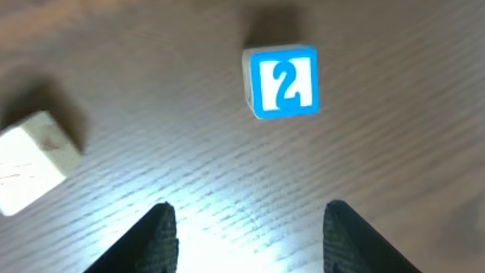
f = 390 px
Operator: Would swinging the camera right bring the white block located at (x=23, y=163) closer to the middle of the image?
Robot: No
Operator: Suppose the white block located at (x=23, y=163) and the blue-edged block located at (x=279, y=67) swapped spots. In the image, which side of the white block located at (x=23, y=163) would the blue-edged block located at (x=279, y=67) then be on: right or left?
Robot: Left
